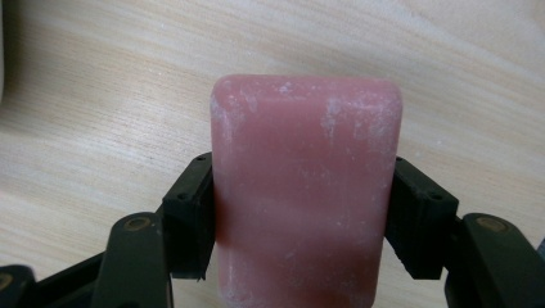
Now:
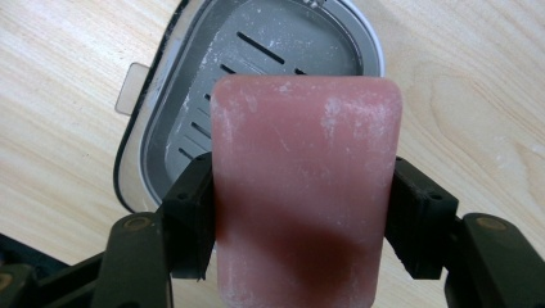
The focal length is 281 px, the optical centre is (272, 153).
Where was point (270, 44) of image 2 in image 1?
out of view
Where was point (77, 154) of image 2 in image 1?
out of view
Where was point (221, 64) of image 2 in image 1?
out of view
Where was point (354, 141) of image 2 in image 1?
moved
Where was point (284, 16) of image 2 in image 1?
out of view
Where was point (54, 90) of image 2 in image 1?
out of view
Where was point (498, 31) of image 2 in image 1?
out of view
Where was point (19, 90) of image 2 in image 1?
out of view
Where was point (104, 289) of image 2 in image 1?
on the gripper
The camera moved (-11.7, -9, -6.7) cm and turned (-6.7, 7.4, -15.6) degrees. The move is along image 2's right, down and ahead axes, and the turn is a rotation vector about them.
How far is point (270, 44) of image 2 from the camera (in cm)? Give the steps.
Same point in image 1: out of view, so can't triangulate
Estimated depth ~ 12.4 cm
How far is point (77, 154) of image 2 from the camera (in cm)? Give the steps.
Same point in image 1: out of view, so can't triangulate
Estimated depth ~ 18.2 cm
